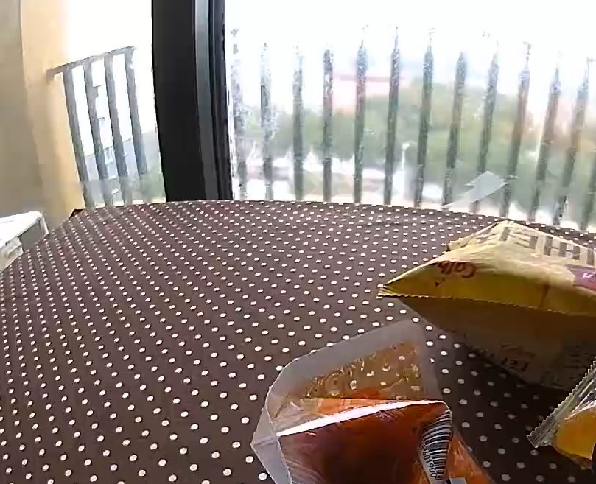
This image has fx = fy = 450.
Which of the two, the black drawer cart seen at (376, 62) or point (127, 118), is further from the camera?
Not in this picture.
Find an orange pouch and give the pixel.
(369, 447)
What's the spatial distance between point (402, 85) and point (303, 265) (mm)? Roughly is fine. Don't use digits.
Three hundred forty-nine millimetres.
